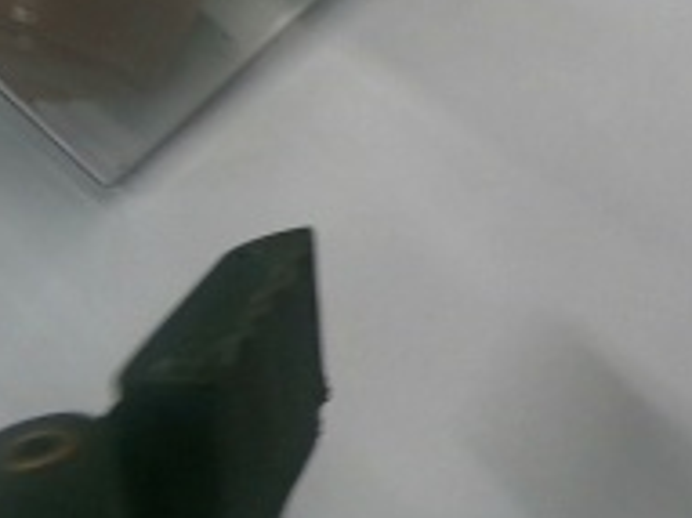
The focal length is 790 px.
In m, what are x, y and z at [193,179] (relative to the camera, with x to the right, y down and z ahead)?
(-0.029, -0.016, 0.165)

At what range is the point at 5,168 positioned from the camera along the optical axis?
174 mm

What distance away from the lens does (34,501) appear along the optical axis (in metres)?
0.065

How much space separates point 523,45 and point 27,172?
4.16 inches

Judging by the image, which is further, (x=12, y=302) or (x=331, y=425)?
(x=12, y=302)

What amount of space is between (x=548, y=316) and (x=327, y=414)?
4.3cm

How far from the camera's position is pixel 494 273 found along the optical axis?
14.5cm

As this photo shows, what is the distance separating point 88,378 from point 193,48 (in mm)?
73

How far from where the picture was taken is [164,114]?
172mm

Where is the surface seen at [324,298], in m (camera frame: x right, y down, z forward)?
(-0.003, 0.007, 0.149)

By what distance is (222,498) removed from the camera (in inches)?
2.84

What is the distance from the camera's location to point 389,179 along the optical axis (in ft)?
0.516

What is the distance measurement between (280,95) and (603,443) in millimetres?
96

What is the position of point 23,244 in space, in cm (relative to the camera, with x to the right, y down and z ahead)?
(-6.1, -0.3, 16.5)

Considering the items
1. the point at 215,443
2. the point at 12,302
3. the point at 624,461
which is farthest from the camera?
the point at 12,302

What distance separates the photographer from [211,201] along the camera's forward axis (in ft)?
0.532

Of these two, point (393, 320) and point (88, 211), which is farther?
point (88, 211)

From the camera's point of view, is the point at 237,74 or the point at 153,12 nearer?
the point at 153,12

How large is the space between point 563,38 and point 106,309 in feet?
0.352

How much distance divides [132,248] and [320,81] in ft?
0.167

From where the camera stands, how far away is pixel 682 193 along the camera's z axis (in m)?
0.144

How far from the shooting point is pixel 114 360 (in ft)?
0.496

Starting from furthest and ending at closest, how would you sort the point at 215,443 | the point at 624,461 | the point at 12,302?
the point at 12,302
the point at 624,461
the point at 215,443
